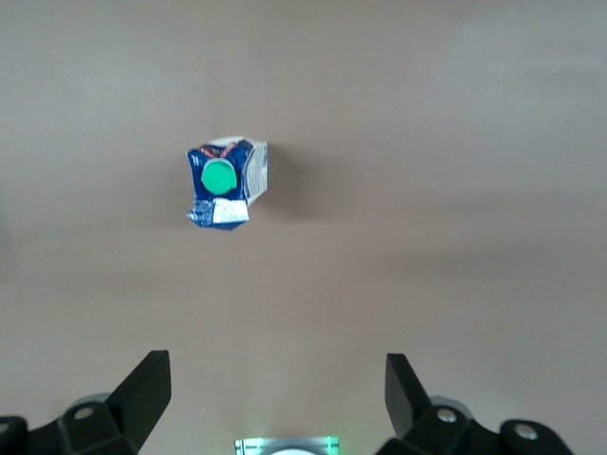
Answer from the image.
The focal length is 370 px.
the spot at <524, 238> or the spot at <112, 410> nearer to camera spot at <112, 410>
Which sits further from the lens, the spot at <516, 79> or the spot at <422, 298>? spot at <422, 298>
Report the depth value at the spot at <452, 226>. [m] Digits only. 0.568
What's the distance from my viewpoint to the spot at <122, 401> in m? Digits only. 0.113
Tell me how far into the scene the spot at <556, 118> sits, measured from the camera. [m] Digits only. 0.523
